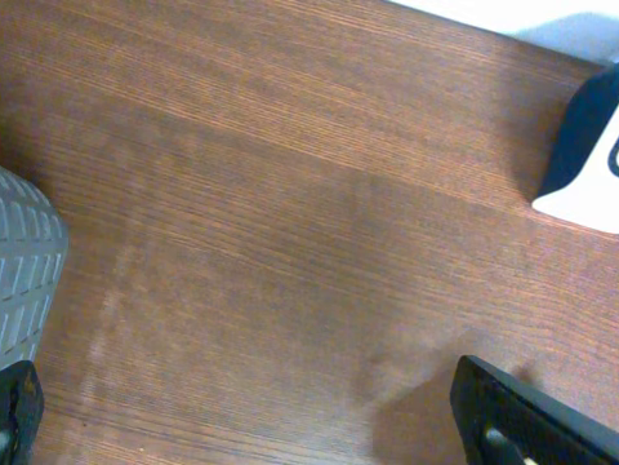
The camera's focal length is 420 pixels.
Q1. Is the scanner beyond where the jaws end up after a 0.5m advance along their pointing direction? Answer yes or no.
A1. No

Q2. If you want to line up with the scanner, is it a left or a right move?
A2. Right

